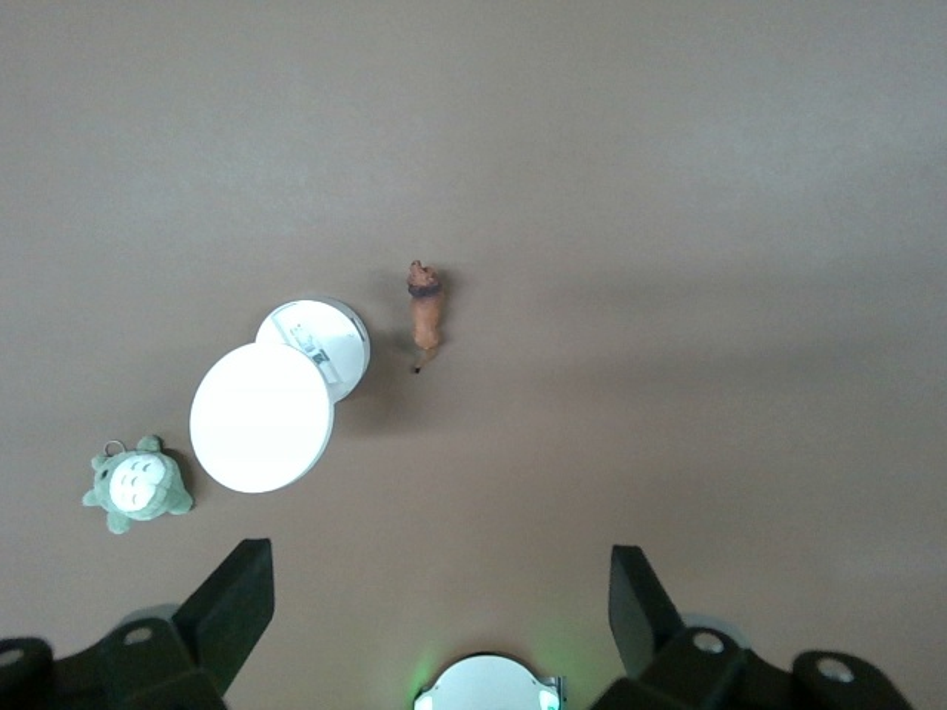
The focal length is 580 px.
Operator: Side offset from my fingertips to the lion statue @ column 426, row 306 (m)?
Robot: Estimate: 0.042m left.
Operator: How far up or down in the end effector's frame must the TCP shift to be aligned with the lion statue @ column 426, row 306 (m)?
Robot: Move 0.080m up.
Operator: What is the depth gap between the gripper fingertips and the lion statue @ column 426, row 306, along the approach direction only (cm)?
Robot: Close to 42.1cm.
